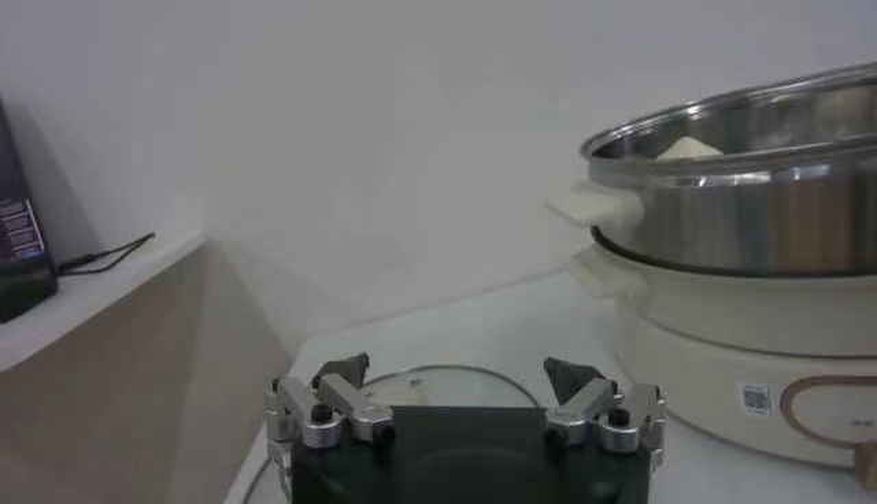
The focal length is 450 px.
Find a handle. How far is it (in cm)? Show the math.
Location: (607, 278)
Edges: (595, 296), (615, 264)
Size in the image = √((615 − 595)² + (296 − 264)²) = 38 px
Real size ≈ 3.0 cm
Depth = focal length × real size ÷ size in the image = 450 × 3.0 ÷ 38 = 35.5 cm
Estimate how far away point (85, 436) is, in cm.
76.5
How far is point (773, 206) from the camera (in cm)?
24.5
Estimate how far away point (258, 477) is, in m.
0.445
